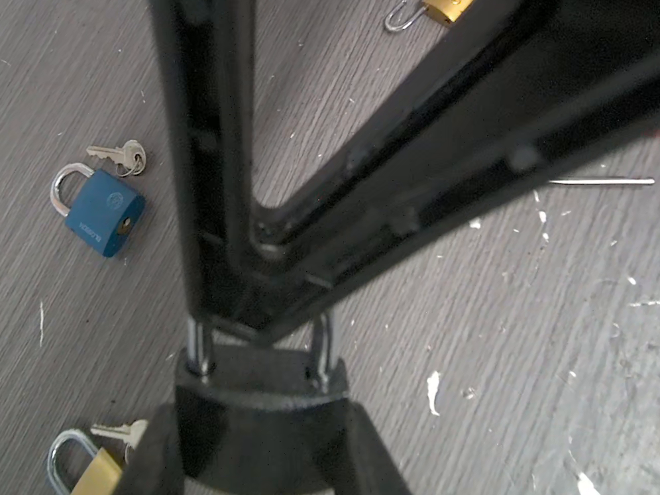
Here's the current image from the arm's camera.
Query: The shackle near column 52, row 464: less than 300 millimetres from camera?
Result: Yes.
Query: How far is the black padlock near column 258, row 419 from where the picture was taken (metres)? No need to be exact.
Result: 0.09 metres.
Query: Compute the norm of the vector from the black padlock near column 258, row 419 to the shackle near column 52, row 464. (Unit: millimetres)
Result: 208 millimetres.
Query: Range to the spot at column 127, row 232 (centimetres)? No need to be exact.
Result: 24 centimetres.
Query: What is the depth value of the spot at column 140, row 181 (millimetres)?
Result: 252 millimetres.
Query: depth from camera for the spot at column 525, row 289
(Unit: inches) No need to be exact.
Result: 9 inches.
